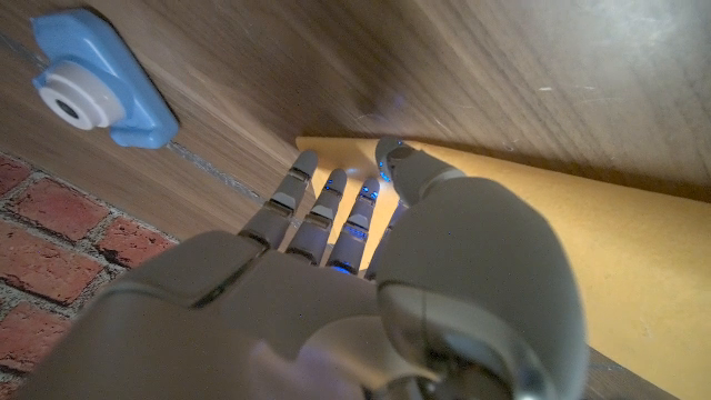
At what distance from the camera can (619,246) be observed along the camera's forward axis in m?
0.13

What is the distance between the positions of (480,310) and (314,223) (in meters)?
0.09

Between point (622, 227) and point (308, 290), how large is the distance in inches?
6.39

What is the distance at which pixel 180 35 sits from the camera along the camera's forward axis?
131 mm

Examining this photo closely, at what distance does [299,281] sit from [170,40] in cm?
15.2

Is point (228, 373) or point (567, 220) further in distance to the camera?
point (567, 220)

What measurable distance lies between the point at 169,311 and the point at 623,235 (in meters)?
0.19

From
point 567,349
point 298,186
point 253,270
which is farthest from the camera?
point 298,186

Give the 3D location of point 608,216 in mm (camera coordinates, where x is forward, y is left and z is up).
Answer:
(128, -129, -4)

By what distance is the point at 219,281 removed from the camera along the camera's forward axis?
2.41 inches

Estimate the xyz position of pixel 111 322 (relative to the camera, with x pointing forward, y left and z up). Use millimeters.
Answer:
(49, 49, -21)

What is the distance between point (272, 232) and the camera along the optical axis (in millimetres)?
103

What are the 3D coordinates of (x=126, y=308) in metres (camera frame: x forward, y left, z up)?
(0.051, 0.048, -0.019)

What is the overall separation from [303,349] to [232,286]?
0.078 feet

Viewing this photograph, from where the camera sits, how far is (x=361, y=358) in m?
0.05

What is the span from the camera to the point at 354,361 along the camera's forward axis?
0.05 meters

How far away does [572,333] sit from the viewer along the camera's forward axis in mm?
44

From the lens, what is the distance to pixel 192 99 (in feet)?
0.52

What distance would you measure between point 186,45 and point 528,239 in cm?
17.7

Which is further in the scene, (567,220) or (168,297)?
(567,220)

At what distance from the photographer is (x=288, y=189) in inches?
4.93

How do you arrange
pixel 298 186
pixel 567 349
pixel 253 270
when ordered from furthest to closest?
pixel 298 186 > pixel 253 270 > pixel 567 349

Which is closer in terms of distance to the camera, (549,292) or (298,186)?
(549,292)
